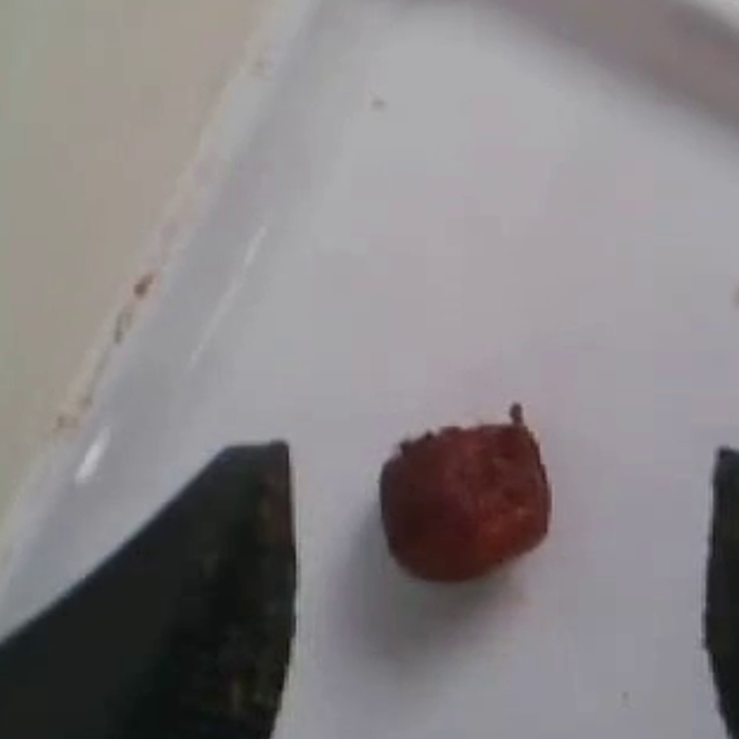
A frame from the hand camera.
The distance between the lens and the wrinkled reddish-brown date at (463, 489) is seventeen centimetres.
